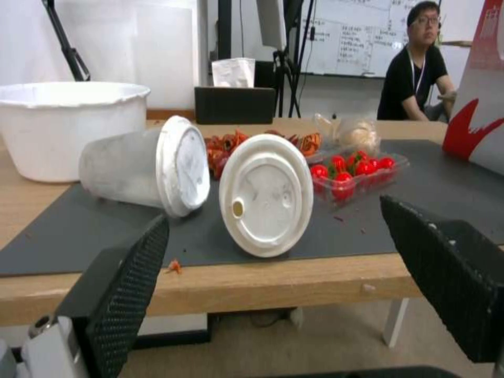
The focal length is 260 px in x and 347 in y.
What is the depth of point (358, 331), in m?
1.19
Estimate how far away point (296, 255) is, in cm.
26.4
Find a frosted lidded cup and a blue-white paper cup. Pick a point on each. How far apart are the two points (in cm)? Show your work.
Frosted lidded cup: pixel (132, 168), depth ~ 28.2 cm
Blue-white paper cup: pixel (266, 196), depth ~ 23.3 cm
Gap across the image ~ 14.8 cm
Depth gap = 28.2 - 23.3 = 4.9 cm
Distance = sqrt(gap across the image**2 + depth gap**2) = sqrt(14.8**2 + 4.9**2) = 15.6 cm
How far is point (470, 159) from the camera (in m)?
0.53
